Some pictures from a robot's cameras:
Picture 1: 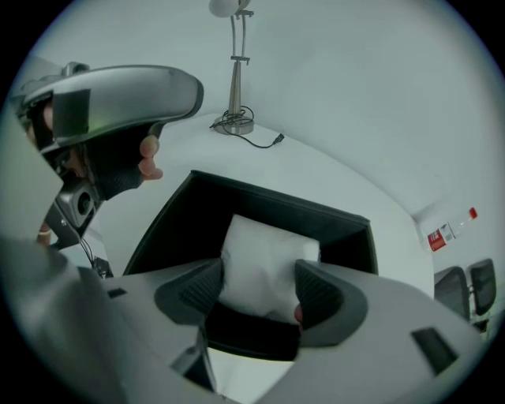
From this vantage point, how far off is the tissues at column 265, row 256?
0.097 meters
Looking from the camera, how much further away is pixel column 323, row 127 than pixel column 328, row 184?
0.061 meters
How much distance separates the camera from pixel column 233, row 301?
0.084 meters
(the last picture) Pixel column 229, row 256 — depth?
0.098 meters
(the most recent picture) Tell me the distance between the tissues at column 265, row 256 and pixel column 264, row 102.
0.548 meters
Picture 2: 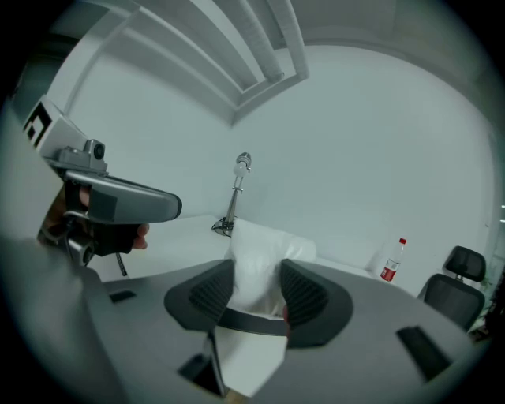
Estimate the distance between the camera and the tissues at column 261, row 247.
0.115 meters
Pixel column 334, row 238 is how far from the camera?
0.526 meters
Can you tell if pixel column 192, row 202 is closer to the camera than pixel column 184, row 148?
Nope
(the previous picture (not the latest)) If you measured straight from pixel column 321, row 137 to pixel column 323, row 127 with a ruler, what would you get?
0.038 meters
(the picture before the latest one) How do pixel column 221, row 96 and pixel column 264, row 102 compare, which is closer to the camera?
Pixel column 264, row 102
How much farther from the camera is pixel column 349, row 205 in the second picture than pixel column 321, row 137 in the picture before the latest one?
0.127 meters
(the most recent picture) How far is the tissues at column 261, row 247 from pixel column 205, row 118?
0.842 meters
